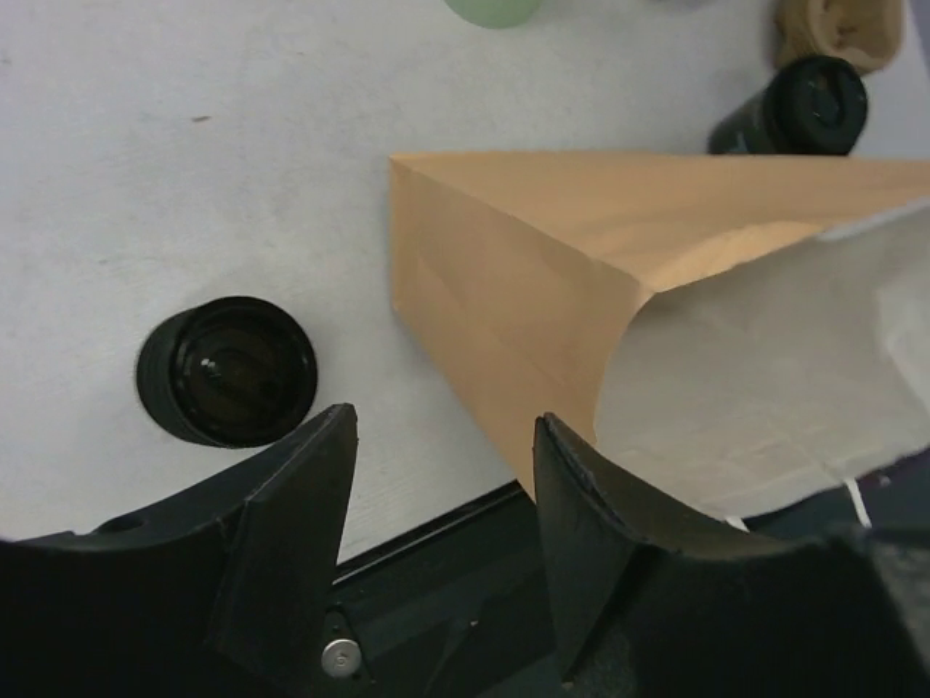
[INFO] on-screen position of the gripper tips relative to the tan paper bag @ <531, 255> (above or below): Below.
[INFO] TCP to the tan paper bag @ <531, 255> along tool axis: 10.1 centimetres.
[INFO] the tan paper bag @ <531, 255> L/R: Right.
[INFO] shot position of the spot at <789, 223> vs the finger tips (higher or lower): Higher.
